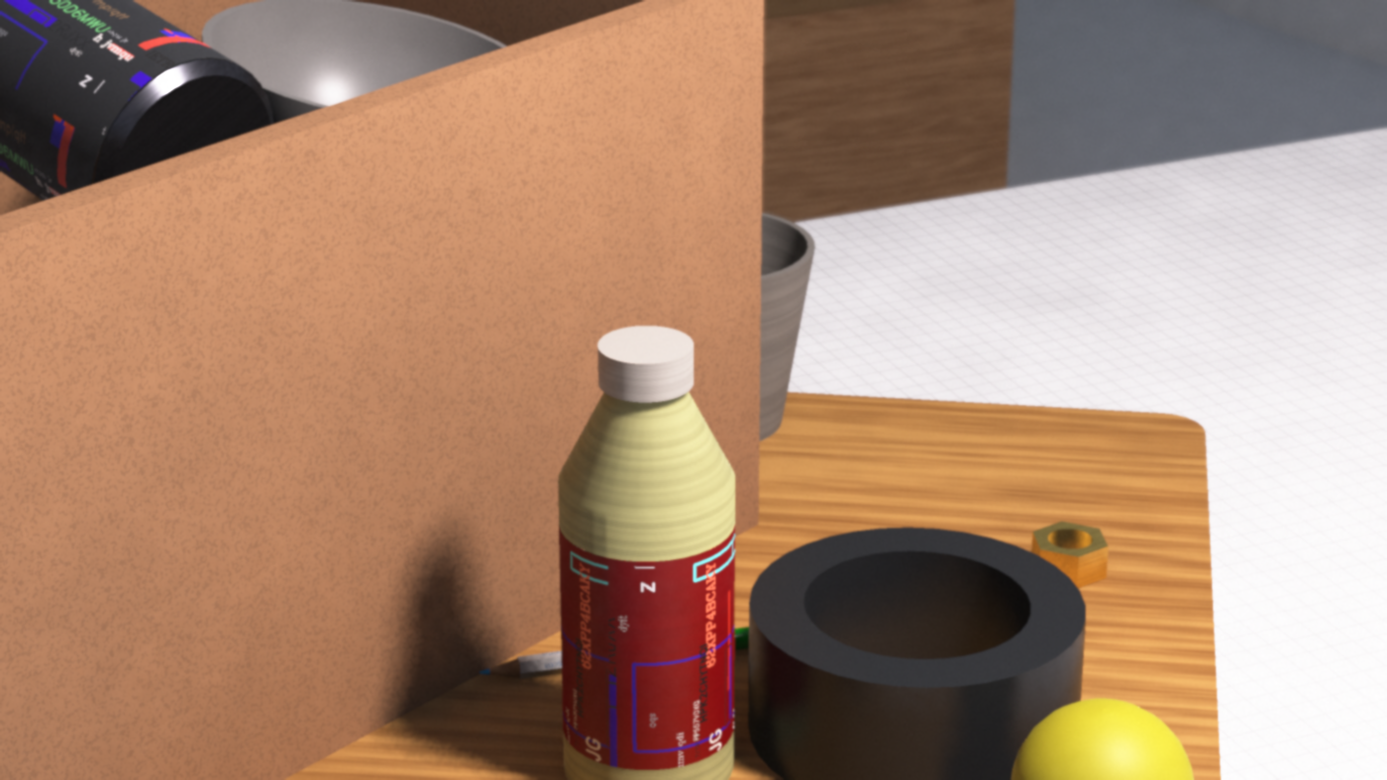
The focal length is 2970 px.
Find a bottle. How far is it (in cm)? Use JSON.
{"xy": [647, 574], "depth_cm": 93.1}
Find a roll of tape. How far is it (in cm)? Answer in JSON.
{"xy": [911, 615], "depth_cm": 103.9}
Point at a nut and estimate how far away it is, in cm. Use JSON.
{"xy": [1073, 550], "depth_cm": 110.3}
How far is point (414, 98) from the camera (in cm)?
94.3
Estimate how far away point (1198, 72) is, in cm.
401.9
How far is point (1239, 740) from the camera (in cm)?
100.6
